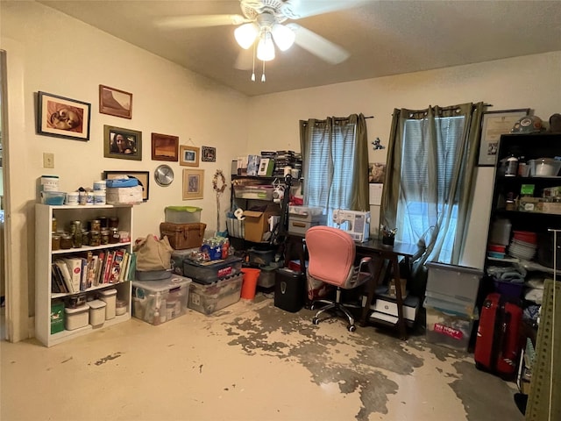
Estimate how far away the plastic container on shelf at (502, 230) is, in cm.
263.1
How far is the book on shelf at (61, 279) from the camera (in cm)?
230.9
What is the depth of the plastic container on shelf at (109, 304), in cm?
261.7
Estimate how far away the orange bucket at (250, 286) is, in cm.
344.7
